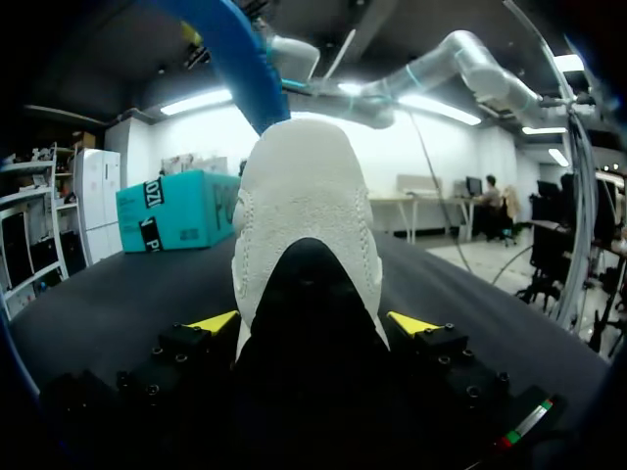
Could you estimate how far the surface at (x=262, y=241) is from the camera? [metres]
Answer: Seen from the camera, the surface at (x=262, y=241) lies at a depth of 0.093 metres.
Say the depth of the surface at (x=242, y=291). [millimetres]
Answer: The camera is separated from the surface at (x=242, y=291) by 92 millimetres.
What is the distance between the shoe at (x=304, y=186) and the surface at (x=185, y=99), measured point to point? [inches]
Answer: The segment joining the shoe at (x=304, y=186) and the surface at (x=185, y=99) has a length of 134.7 inches.
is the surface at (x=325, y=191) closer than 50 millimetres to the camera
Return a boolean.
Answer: false
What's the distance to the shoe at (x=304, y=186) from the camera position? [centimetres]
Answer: In camera coordinates, the shoe at (x=304, y=186) has a depth of 9.6 centimetres.
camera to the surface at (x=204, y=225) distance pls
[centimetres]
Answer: The z-distance from the camera to the surface at (x=204, y=225) is 36.5 centimetres.
